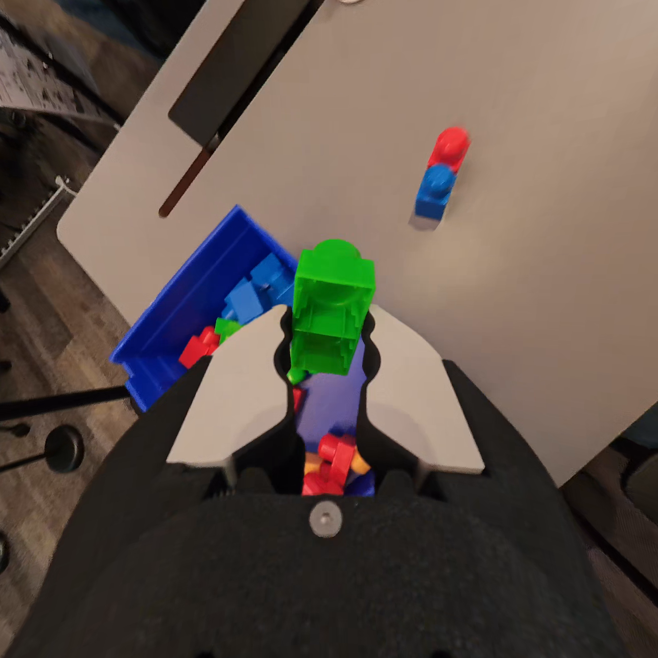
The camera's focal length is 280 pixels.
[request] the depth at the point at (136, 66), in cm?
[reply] 145.4
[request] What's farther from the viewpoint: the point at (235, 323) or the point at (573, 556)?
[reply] point at (235, 323)
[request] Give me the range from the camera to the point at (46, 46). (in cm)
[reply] 106.1
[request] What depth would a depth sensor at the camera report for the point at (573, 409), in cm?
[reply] 27.2
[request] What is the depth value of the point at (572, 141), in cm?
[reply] 28.4
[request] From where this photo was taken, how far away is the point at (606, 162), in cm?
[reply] 27.5
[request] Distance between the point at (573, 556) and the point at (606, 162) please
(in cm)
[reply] 38.5
